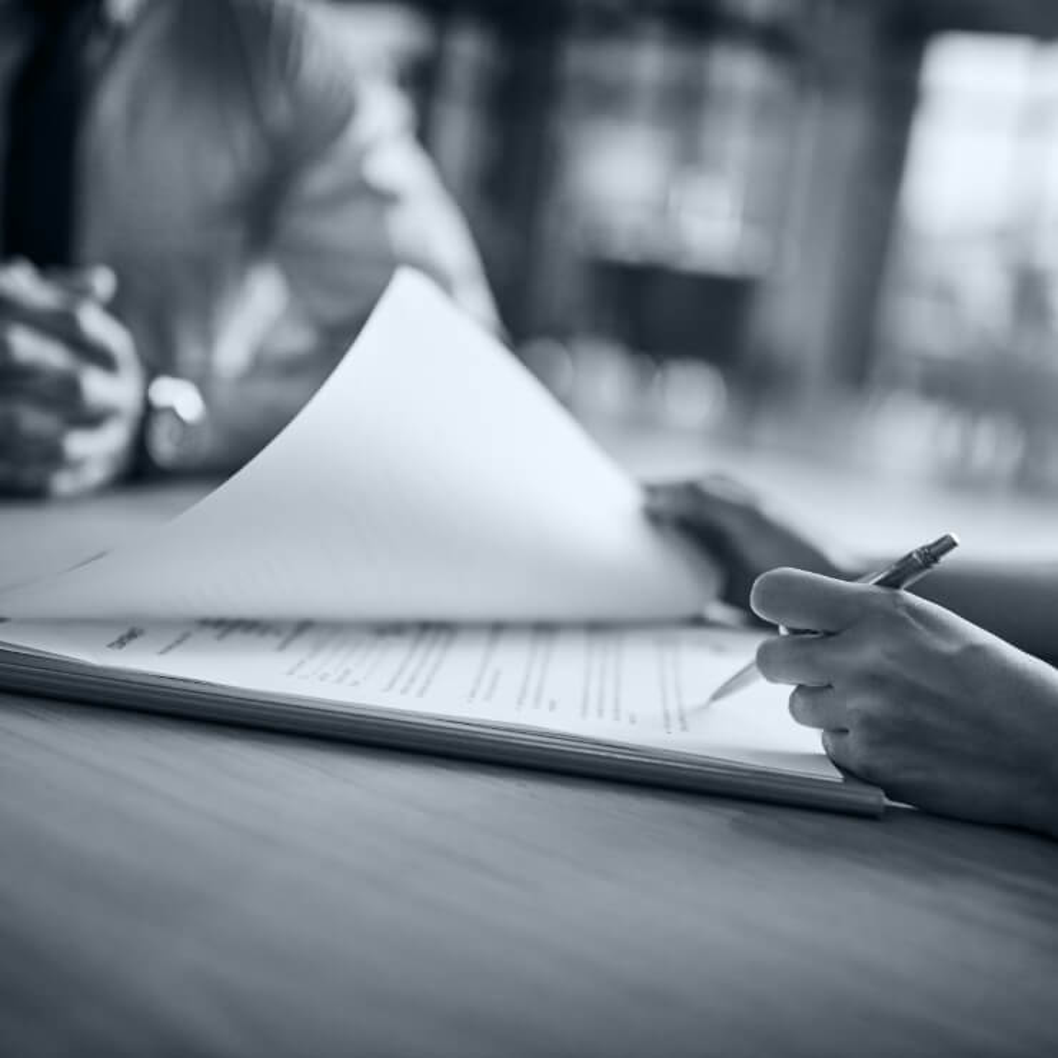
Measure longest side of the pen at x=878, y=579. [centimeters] 13.2
